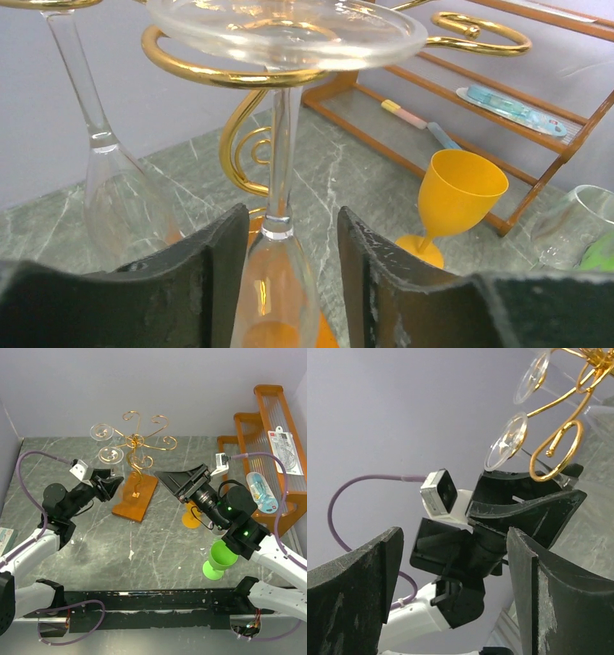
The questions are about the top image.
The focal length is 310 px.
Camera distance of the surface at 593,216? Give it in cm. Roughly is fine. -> Estimated at 30cm.
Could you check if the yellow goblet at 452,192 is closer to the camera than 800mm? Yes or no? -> yes
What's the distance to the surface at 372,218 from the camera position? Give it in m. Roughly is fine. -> Approximately 0.50m.
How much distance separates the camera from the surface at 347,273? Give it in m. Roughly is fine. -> Close to 0.11m.
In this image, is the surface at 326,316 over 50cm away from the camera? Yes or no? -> no
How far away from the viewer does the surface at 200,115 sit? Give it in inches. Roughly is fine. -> Close to 24in.
